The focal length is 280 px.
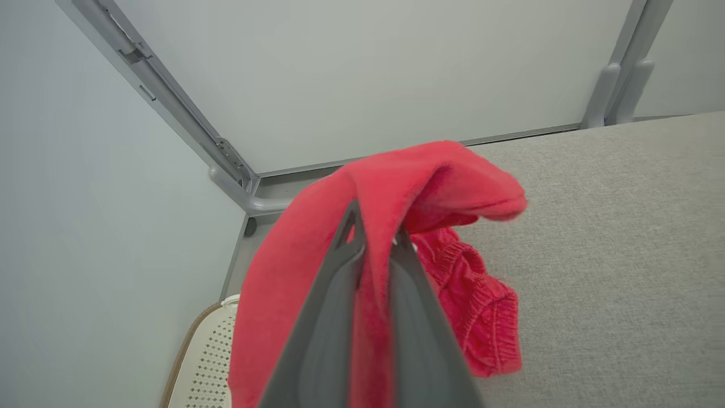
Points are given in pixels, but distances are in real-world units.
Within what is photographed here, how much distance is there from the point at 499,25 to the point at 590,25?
181 mm

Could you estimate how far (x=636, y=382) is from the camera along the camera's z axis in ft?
0.58

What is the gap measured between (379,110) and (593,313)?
1.890ft

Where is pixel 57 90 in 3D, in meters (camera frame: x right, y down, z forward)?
(-0.435, -0.150, 0.371)

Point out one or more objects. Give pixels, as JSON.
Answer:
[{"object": "white perforated basket", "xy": [207, 362]}, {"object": "garment", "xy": [407, 187]}]

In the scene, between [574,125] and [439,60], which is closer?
[439,60]

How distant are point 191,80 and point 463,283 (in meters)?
0.70

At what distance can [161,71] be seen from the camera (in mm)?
583

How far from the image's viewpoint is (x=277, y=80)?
0.62m

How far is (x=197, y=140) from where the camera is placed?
64.0cm

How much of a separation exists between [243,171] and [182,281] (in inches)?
14.14

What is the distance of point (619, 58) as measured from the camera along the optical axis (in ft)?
1.85

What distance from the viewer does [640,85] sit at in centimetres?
59.4

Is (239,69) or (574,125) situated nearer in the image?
(239,69)

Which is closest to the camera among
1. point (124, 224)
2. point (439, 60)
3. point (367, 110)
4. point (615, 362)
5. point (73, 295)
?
point (615, 362)

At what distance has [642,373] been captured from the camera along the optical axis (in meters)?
0.18

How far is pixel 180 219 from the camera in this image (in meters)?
0.56

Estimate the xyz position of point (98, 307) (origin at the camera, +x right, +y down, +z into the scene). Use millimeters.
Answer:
(-394, 168, 398)
